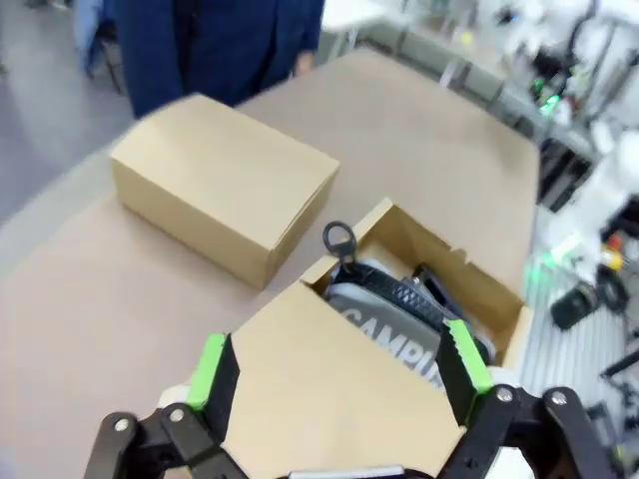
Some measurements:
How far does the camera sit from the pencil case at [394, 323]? 14.3in
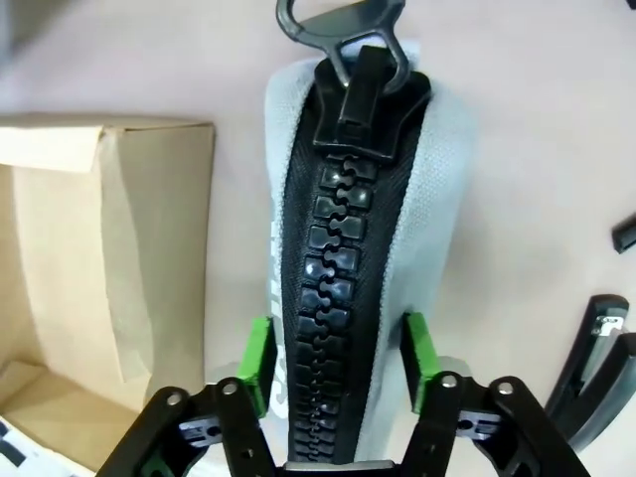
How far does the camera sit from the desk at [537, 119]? 6.0in
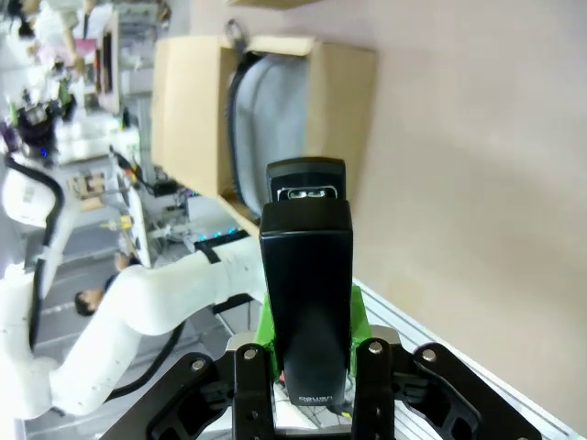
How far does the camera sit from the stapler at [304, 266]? 4.0in
